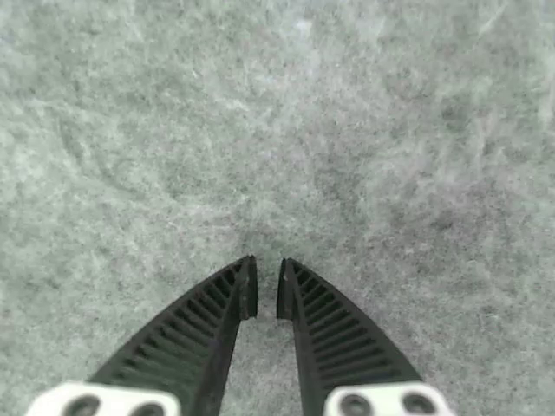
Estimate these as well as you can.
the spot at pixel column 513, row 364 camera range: 5.5 in
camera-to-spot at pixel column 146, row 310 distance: 5.0 in
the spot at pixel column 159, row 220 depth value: 4.9 in
